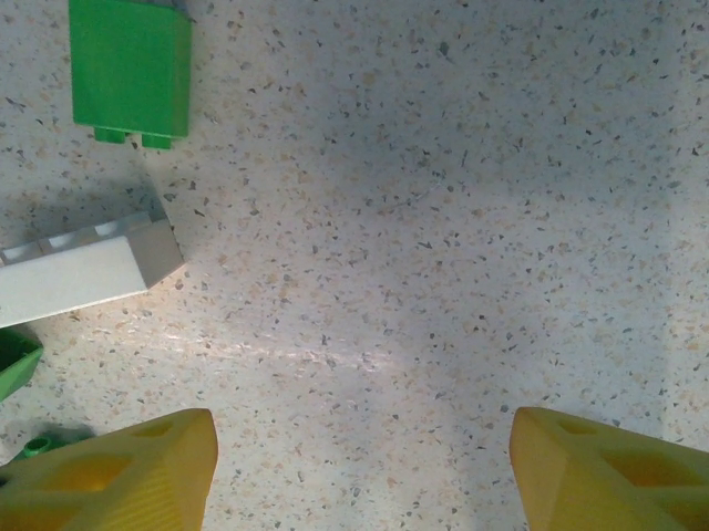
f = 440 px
Q1. For this image, determine the depth of the cream lego near column 79, row 270.
1. 13.5 centimeters
2. 25.4 centimeters
3. 7.1 centimeters
4. 48.0 centimeters
A1. 1

Q2. Find the depth of the green lego near column 131, row 69.
1. 23.4 centimeters
2. 41.0 centimeters
3. 13.3 centimeters
A2. 3

Q3. farther from camera: the spot at pixel column 496, row 477 or the spot at pixel column 582, row 247?
1. the spot at pixel column 496, row 477
2. the spot at pixel column 582, row 247
A3. 1

Q4. Report the point-to-point distance between the spot at pixel column 531, row 459 and the green lego near column 131, row 69.
1. 23.6 centimeters
2. 15.2 centimeters
A4. 2

Q5. What is the distance between the camera and the spot at pixel column 378, row 435?
1. 31.7 centimeters
2. 18.9 centimeters
3. 53.1 centimeters
A5. 2

